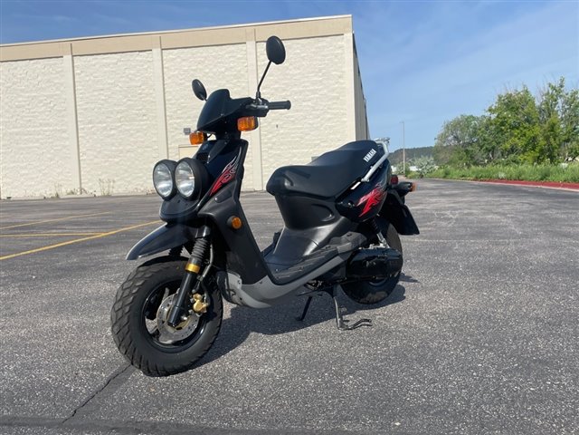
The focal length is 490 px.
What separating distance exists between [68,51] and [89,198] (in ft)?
31.4

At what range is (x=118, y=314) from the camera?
2.72 metres

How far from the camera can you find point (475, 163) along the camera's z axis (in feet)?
240

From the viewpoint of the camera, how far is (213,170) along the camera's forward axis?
9.72ft

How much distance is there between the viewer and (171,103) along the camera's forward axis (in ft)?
100

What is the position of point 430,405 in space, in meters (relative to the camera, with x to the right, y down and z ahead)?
(0.71, 0.94, 2.47)

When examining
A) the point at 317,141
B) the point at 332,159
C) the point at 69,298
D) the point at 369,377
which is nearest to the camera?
the point at 369,377

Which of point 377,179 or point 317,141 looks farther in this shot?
point 317,141

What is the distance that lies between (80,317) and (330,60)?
27.1 metres

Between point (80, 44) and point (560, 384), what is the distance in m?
33.9

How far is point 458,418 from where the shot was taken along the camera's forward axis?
235 centimetres

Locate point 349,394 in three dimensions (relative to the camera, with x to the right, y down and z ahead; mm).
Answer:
(320, 942, 2627)

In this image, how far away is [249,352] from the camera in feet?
10.8

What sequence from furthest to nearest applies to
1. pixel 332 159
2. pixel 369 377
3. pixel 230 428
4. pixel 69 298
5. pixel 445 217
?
pixel 445 217
pixel 69 298
pixel 332 159
pixel 369 377
pixel 230 428

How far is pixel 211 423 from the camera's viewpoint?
2.37 m

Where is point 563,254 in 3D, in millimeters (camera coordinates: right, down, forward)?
(3419, 458, 6164)

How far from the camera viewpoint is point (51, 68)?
3123 centimetres

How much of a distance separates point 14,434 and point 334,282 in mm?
2163

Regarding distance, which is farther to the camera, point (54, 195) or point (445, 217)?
point (54, 195)

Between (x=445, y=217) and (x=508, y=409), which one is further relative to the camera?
(x=445, y=217)

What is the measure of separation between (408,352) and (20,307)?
3.50 m

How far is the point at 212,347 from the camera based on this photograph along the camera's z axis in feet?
10.8

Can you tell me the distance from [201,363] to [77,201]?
24.0 metres
